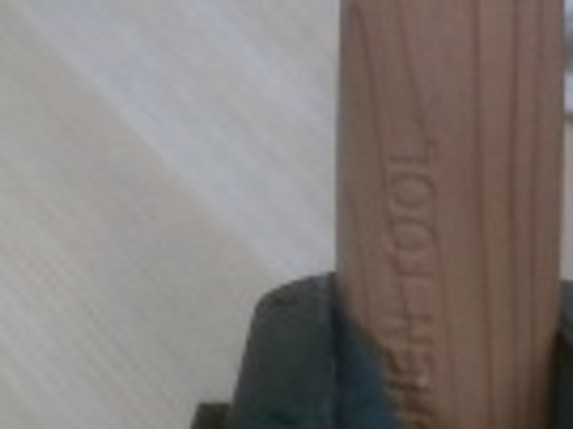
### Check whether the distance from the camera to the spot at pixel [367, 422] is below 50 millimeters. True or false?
false

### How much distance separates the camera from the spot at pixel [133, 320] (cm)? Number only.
19.7

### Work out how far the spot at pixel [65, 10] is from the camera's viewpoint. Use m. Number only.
0.227

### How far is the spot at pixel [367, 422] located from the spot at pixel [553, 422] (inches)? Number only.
0.8

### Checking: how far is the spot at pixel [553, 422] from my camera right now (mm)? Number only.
92

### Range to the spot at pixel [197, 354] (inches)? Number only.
7.6

